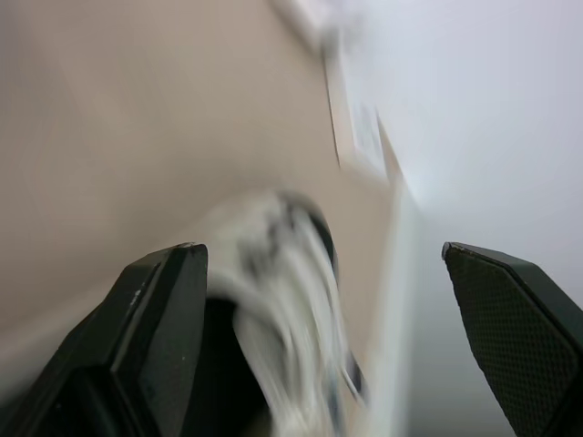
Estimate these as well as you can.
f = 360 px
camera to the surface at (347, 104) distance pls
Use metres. About 0.442 metres
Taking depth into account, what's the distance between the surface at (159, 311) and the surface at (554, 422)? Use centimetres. About 7.2 centimetres
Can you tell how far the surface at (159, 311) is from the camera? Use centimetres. About 6.5 centimetres
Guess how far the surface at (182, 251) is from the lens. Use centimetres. About 8.3 centimetres
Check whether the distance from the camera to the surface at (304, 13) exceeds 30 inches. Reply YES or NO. NO
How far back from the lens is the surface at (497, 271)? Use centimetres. About 7.6 centimetres
